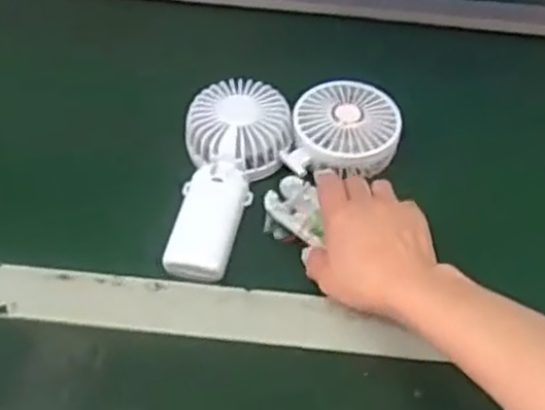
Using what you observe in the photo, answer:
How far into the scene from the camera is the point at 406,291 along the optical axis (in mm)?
440

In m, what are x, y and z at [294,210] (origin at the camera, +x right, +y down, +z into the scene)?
(0.017, 0.004, 0.575)

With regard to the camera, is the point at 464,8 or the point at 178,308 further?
the point at 464,8

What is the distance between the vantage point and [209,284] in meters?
0.534

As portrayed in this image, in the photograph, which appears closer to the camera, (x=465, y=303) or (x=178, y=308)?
(x=465, y=303)

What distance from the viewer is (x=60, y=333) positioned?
49.4cm

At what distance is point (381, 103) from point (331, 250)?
171 millimetres

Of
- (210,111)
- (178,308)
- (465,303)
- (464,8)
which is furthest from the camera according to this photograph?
(464,8)

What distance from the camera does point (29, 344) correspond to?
0.492 m

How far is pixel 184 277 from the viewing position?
535 mm

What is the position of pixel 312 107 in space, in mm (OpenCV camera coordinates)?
(34, -81, 613)

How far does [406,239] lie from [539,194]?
0.359m

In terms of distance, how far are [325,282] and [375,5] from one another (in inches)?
16.59

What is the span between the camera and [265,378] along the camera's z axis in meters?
0.478

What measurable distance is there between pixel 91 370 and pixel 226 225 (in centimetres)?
13.8

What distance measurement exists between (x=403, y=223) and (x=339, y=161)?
101mm

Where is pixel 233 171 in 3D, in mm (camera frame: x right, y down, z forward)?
(-30, -26, 578)

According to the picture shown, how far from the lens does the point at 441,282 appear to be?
1.430 ft

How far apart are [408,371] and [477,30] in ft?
1.495

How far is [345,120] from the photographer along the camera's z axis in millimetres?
604

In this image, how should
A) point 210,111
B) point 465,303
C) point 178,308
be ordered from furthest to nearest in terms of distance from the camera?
point 210,111 > point 178,308 > point 465,303

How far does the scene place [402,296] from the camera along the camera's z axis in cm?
44.0
